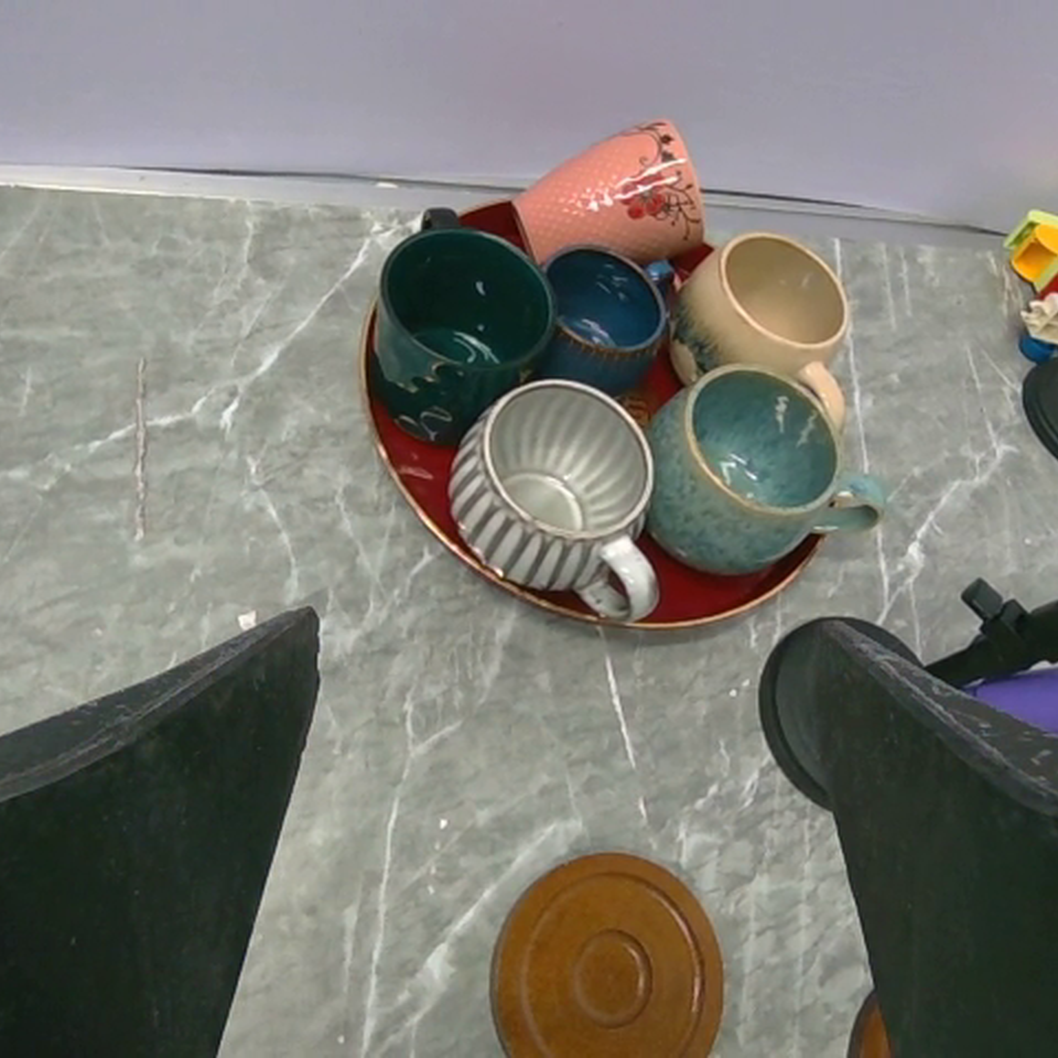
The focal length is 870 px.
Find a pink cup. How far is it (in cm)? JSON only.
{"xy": [627, 197], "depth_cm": 50.3}
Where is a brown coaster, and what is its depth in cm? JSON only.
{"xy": [607, 959], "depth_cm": 39.3}
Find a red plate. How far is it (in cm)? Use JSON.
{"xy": [695, 596], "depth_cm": 48.6}
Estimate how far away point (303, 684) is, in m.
0.142
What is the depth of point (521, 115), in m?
0.566
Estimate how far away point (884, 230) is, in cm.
71.6
